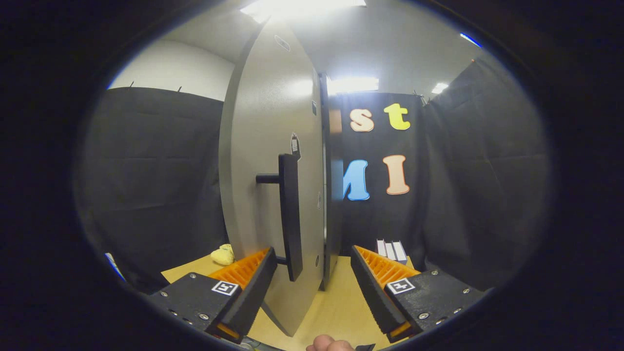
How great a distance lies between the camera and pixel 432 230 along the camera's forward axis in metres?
0.798

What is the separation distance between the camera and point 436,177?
852mm

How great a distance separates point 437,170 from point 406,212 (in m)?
0.390

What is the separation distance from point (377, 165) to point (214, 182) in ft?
4.165

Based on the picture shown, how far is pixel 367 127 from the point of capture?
1.014 m

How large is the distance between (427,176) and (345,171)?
587 millimetres

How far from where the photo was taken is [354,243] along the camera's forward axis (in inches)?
39.25

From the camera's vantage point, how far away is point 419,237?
0.885 meters

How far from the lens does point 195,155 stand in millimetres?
1009

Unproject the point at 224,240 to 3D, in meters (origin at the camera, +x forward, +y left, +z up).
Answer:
(1.108, 0.782, -0.571)

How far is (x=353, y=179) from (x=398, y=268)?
0.948 meters

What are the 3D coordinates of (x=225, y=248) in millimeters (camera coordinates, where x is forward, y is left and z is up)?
(729, 513, -437)

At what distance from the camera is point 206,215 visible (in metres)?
1.030

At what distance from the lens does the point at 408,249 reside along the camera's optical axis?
90.4 cm

